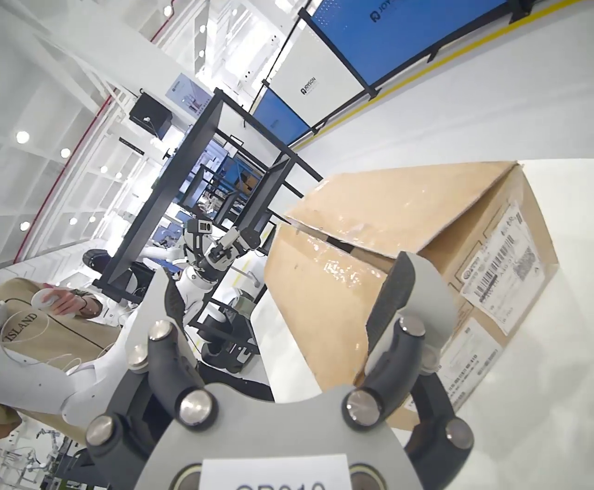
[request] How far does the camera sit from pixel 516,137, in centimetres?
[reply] 94.7 centimetres
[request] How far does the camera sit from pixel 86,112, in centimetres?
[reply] 385.2 centimetres
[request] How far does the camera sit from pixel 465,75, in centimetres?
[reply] 147.3 centimetres
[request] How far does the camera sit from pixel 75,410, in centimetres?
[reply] 41.6 centimetres
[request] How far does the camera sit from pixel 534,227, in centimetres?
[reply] 17.9 centimetres
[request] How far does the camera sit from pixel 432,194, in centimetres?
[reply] 19.0 centimetres
